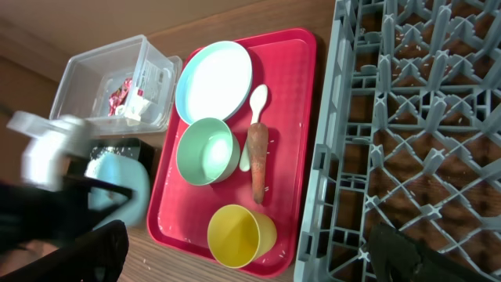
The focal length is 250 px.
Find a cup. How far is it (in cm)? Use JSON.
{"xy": [243, 230], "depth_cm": 37.5}
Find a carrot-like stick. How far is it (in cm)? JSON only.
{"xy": [258, 129], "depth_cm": 40.3}
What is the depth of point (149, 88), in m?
0.52
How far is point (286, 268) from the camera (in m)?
0.35
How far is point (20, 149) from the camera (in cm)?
80.3
